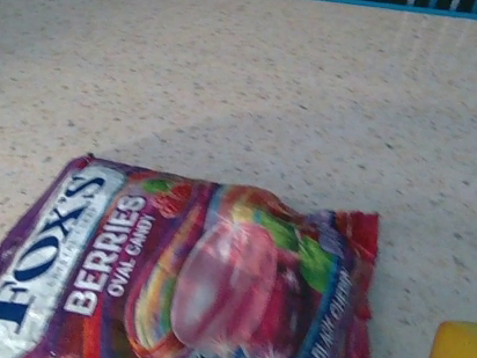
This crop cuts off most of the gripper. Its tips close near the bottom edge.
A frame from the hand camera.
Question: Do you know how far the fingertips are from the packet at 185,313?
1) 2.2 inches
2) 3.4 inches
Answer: 1)

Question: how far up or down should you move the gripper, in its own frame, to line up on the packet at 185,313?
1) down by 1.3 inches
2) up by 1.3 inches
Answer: 1)

